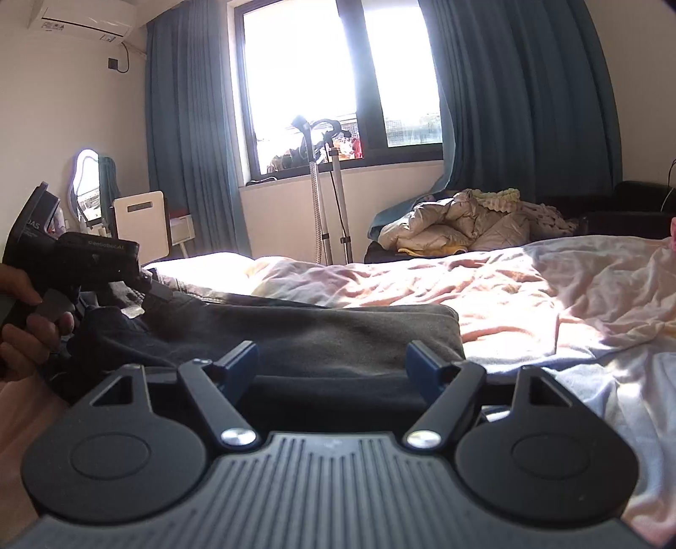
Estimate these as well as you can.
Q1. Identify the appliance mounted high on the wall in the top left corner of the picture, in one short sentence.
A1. It is a white wall-mounted air conditioner.

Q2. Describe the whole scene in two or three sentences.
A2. This is a sunlit bedroom seen from just above a bed with a rumpled pale sheet, with a dark garment laid out on it. A hand on the left holds a second black gripper device over the garment. Behind the bed are a window with blue curtains, a metal stand, a pale chair, a mirror and a pile of padded beige clothing or bedding.

Q3. If I'm looking through this camera, how far away is the white chair at (140, 223)?
A3. Roughly 1.30m.

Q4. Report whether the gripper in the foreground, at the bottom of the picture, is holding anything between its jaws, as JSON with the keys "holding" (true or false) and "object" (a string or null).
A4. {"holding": false, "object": null}

